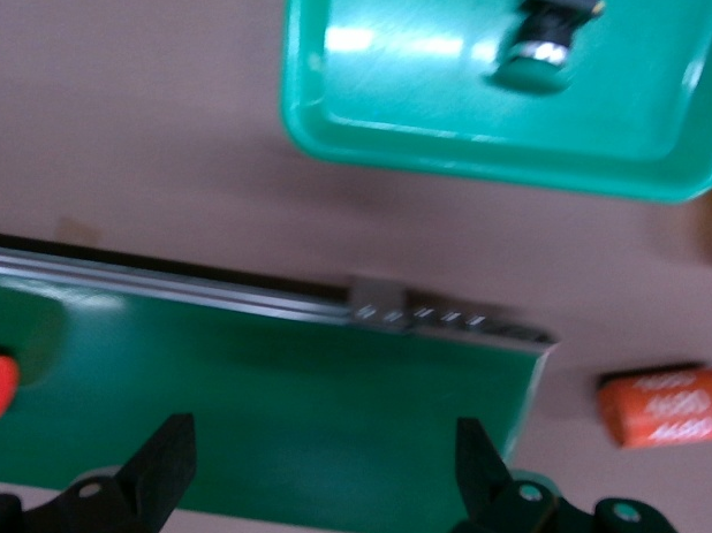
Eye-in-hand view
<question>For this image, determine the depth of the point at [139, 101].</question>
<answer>10.7 inches</answer>
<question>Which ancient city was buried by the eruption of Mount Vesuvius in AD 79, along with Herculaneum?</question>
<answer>Pompeii</answer>
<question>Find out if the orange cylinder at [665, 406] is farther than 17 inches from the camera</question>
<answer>Nope</answer>
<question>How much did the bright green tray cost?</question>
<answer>I can't tell from a photo.</answer>
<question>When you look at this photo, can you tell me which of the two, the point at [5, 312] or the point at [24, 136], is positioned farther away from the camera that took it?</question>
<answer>The point at [24, 136]</answer>
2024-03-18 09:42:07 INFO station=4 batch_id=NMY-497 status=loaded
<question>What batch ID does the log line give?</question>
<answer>NMY-497</answer>
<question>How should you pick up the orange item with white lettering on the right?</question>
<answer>Grip it gently across its sides.</answer>
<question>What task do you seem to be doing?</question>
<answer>I seem to be sorting or moving small objects around on a table, though the exact goal isn't clear.</answer>
